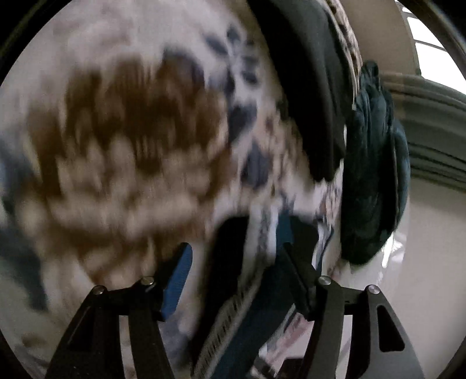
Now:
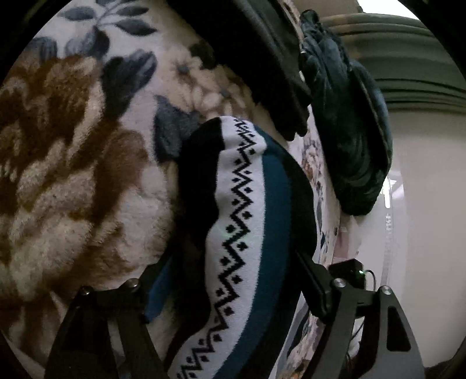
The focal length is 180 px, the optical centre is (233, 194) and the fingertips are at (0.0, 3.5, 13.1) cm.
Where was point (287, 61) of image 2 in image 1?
[337, 121]
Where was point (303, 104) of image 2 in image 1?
[337, 158]
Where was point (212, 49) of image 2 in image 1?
[288, 106]
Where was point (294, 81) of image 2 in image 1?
[336, 140]
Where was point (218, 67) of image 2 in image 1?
[288, 121]
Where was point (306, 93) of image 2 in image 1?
[342, 151]
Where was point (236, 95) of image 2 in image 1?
[293, 145]
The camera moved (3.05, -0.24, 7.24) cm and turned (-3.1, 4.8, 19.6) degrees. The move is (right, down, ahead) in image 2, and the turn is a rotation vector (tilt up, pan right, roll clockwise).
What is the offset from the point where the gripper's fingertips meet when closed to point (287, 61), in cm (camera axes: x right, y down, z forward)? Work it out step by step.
Match in image 1: (337, 121)
Lens distortion: too large to triangulate
Estimated depth ≈ 21.3 cm
Right of the camera ≈ 8.4 cm
Down from the camera ≈ -20.7 cm
Offset = (right, down, depth) - fingertips = (8.4, -20.7, 21.3) - (0.0, 3.5, 13.1) = (8.4, -24.2, 8.2) cm
Between the fingers? no
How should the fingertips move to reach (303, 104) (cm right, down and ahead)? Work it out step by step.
Match in image 1: (337, 158)
Lens distortion: too large to triangulate
Estimated depth ≈ 22.5 cm
Right of the camera ≈ 10.3 cm
Down from the camera ≈ -13.1 cm
Offset = (right, down, depth) - fingertips = (10.3, -13.1, 22.5) - (0.0, 3.5, 13.1) = (10.3, -16.6, 9.4) cm
Between the fingers? no
